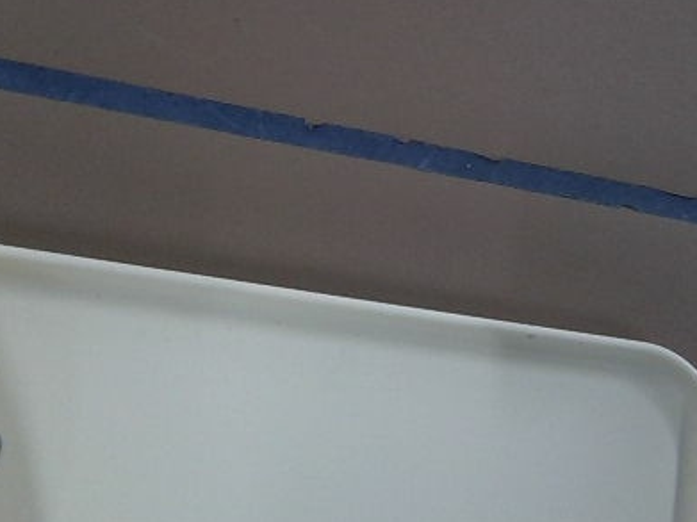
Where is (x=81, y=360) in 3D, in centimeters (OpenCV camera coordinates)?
(-8.2, 3.1, 26.2)

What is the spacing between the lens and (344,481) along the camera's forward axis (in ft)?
0.892

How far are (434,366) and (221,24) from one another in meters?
0.135

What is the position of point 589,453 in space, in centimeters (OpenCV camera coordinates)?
(8.3, 6.6, 28.6)

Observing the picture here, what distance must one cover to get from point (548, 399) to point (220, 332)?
11.4 cm

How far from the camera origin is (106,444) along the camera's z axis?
26.1 centimetres

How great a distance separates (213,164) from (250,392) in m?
0.075

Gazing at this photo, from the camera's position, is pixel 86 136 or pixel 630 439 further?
pixel 630 439

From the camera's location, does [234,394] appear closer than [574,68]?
Yes

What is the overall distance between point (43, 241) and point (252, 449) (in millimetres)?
92

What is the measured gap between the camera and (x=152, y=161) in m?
0.271

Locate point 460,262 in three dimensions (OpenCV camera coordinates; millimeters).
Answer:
(39, 1, 285)

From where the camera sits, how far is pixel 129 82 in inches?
10.69

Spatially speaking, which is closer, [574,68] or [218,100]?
[218,100]

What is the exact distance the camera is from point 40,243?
263 mm

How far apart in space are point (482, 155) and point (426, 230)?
0.034 m

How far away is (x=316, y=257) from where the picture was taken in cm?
27.7

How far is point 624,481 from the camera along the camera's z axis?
287mm

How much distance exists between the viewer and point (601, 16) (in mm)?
301

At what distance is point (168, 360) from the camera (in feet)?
0.872

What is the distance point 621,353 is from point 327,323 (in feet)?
0.337
